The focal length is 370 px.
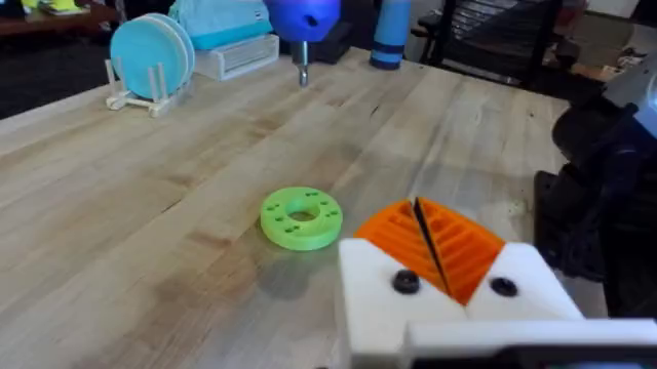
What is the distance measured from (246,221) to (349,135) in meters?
0.25

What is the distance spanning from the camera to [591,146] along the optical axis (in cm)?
36.3

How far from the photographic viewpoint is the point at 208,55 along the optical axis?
0.69 m

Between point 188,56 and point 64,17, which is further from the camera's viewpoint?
point 64,17

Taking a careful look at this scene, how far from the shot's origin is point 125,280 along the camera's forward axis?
13.08 inches

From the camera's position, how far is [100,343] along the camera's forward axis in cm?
28.4

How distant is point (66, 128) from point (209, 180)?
23.7 centimetres

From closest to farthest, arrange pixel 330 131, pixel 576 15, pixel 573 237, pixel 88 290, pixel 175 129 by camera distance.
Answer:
pixel 88 290 < pixel 573 237 < pixel 175 129 < pixel 330 131 < pixel 576 15

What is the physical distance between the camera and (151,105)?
1.907ft

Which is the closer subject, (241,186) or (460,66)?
(241,186)

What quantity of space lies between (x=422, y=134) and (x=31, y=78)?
2.73 meters

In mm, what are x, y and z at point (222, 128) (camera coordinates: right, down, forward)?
(-157, -90, 568)

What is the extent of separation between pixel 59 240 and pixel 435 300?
0.38 meters

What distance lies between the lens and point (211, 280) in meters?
0.34

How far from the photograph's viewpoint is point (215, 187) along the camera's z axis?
1.483ft

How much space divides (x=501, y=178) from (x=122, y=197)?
49.9cm

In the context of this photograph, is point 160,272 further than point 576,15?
No

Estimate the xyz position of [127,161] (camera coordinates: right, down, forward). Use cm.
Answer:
(-25.1, -3.4, 47.4)

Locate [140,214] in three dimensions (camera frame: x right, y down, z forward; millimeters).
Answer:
(-199, 29, 400)

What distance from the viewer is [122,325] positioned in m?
0.30

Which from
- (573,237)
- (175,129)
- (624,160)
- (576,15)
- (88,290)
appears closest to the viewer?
(88,290)

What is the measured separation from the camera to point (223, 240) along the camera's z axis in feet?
1.26

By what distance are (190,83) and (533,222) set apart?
593 mm
